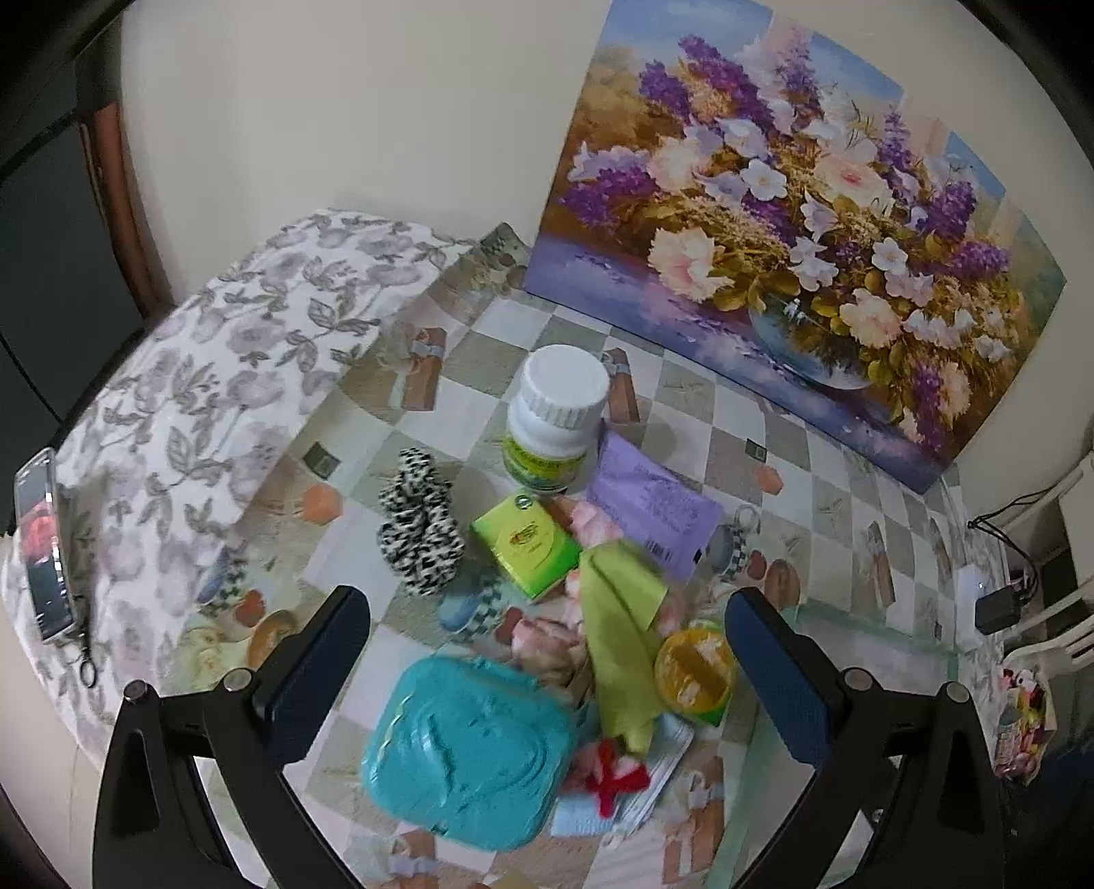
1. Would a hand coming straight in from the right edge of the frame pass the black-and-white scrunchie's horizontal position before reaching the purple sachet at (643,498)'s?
no
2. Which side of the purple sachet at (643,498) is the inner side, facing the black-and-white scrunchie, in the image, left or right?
left
